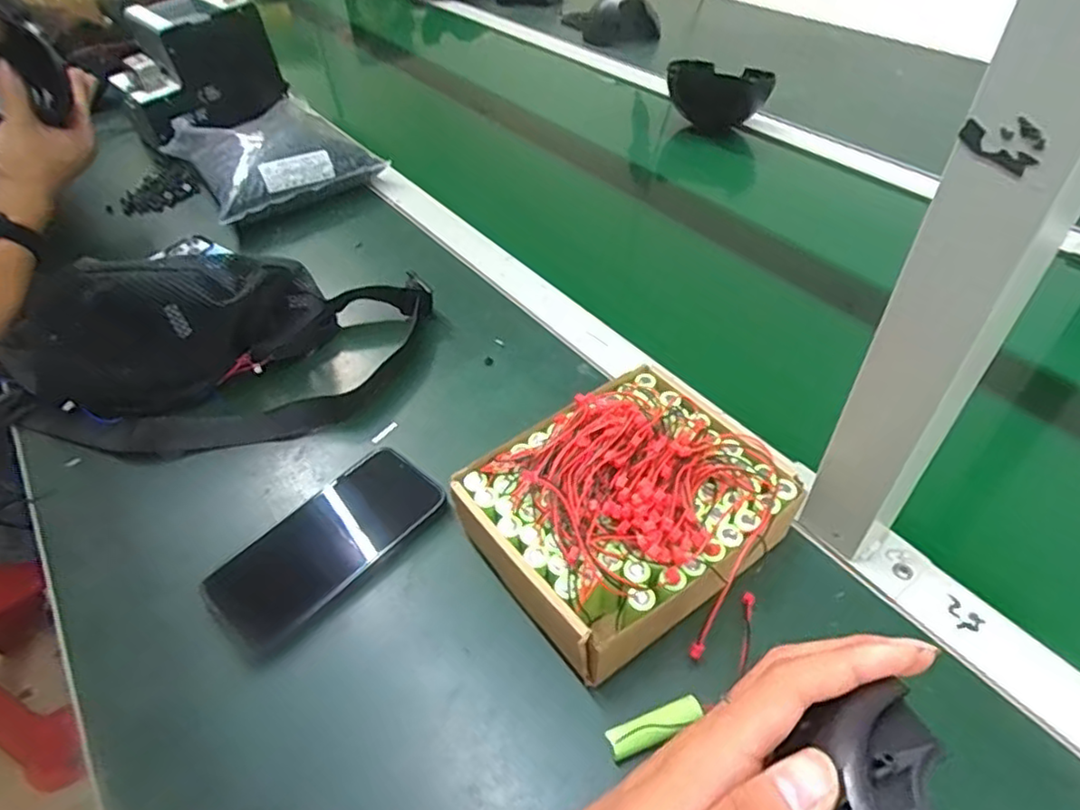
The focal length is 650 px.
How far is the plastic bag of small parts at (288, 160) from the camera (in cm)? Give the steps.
Endpoints: (161, 147), (387, 165)
Real size ≈ 26.5 cm
Size in the image = √((387 − 161)² + (165 − 147)²) = 227 px
Distance from the camera = focal length × real size ÷ size in the image = 650 × 26.5 ÷ 227 = 75.9 cm
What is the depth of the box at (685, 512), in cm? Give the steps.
Endpoints: (510, 595), (755, 436)
Real size ≈ 17.2 cm
Size in the image = √((755 − 510)² + (595 − 436)²) = 292 px
Distance from the camera = focal length × real size ÷ size in the image = 650 × 17.2 ÷ 292 = 38.3 cm
